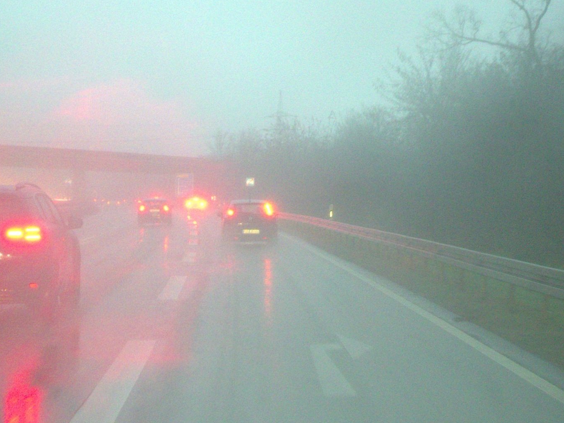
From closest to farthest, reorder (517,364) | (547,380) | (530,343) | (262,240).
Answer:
(547,380), (517,364), (530,343), (262,240)

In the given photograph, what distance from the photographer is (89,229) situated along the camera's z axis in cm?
1552

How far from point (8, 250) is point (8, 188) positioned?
66 centimetres

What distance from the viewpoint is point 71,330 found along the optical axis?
15394 millimetres

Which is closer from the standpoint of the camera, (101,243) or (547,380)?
(547,380)

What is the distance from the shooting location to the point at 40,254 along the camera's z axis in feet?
50.6

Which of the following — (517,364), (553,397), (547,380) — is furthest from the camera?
(517,364)

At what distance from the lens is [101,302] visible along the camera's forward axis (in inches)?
612

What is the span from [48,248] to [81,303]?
27.1 inches

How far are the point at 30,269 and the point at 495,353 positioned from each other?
5077 mm

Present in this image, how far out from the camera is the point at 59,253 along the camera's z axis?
15436 millimetres

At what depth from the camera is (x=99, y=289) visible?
15523mm

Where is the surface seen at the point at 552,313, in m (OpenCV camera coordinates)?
(3.70, 1.39, 19.47)

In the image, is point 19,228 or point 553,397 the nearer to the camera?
point 553,397

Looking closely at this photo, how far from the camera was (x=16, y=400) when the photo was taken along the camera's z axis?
15.2 m

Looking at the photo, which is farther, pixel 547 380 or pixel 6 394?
pixel 6 394

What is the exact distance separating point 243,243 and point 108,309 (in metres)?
26.2

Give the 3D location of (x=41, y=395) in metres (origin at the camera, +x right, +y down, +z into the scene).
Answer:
(-2.58, 1.96, 15.26)

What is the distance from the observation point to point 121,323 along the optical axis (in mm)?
15437

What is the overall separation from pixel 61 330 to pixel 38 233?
1066 mm

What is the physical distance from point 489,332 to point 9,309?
5.39 meters

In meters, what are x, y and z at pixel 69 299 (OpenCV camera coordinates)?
(-2.30, 0.94, 15.42)

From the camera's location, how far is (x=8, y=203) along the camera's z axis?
15.4 m
